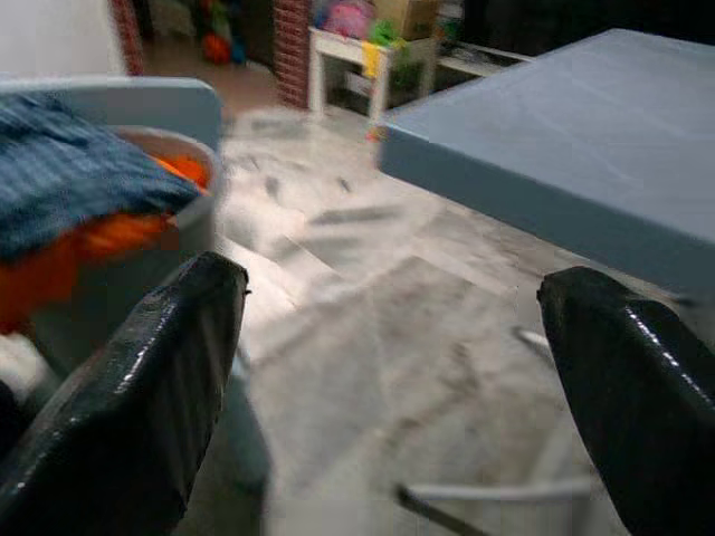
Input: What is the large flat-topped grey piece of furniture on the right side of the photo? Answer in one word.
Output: Table
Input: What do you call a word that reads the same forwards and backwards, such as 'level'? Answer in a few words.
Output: A palindrome
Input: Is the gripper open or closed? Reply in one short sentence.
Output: The gripper is open.
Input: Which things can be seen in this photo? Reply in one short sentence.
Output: There is a grey table, a container of blue and orange cloth, a white stand with colourful items, brick pillars, a pale floor and two black gripper fingers.
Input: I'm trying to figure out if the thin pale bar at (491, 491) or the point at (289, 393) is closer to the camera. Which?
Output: thin pale bar at (491, 491)
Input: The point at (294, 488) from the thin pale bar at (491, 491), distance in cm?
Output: 36.7
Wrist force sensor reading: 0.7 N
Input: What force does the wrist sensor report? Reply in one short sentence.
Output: The wrist sensor reports a force of 0.7 N.
